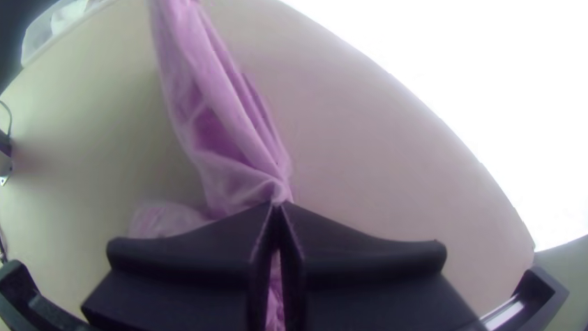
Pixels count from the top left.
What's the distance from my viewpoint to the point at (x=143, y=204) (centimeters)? 24.4 centimeters.
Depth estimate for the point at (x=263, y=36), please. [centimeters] 37.7 centimeters.
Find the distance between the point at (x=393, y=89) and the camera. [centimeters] 37.9 centimeters.
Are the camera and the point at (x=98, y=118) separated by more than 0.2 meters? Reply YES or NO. YES.
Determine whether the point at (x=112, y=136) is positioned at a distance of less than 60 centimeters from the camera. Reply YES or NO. YES.
